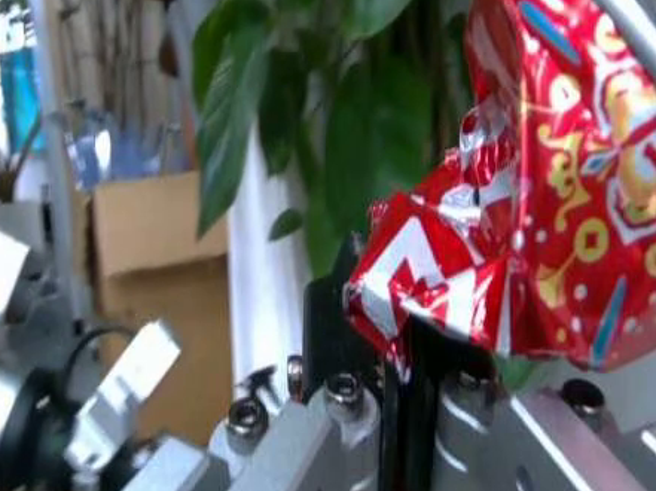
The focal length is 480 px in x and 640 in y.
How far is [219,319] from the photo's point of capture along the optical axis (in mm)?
1258

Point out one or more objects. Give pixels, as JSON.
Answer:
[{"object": "can", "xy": [564, 180]}]

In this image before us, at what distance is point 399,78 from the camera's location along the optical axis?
59.4cm

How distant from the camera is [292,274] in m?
1.068

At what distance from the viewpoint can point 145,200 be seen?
44.98 inches

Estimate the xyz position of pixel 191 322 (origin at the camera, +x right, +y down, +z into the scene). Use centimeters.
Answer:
(-35.0, 14.8, 122.0)

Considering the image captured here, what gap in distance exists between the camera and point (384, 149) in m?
0.578

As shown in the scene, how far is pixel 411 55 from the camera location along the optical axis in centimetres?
61.0

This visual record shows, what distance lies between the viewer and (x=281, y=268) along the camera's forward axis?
1.082 meters

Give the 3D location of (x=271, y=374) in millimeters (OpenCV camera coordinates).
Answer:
(-120, 205, 1014)

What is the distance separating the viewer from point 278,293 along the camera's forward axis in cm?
109.2
